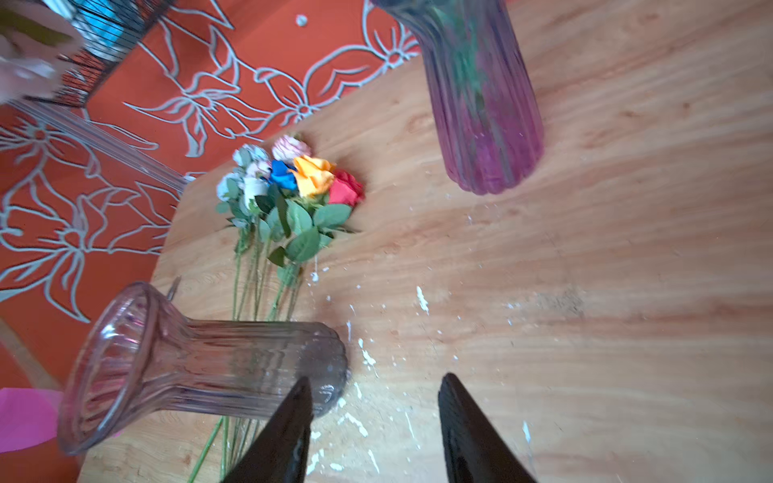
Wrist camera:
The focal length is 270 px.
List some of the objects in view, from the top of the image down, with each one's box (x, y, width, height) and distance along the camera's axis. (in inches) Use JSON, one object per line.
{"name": "clear glass vase", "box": [374, 0, 170, 194], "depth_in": 9.6}
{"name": "pink artificial flower", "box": [272, 135, 39, 26], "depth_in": 18.9}
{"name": "white artificial flower", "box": [243, 144, 28, 18], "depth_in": 22.0}
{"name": "yellow artificial rose", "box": [293, 155, 42, 42], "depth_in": 14.9}
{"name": "white artificial flower", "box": [246, 160, 25, 18], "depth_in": 20.6}
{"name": "blue artificial rose", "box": [270, 161, 28, 31], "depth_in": 18.4}
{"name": "red artificial rose", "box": [328, 170, 37, 38], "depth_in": 15.4}
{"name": "white artificial flower", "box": [242, 176, 27, 37], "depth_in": 18.6}
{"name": "clear glass vase", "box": [58, 282, 289, 172], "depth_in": 6.3}

